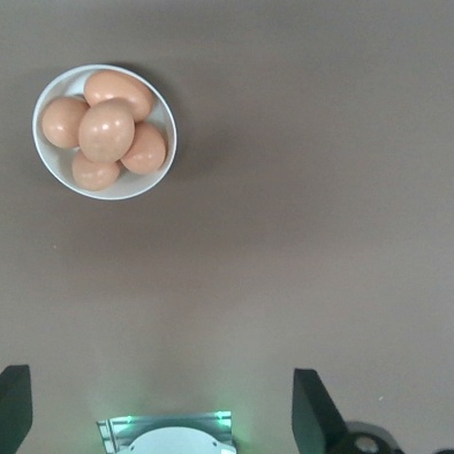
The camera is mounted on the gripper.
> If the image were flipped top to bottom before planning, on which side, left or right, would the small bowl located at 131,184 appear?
left
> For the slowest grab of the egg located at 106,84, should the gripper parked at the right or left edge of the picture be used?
right
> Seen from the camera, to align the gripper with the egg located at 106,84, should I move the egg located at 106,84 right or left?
right
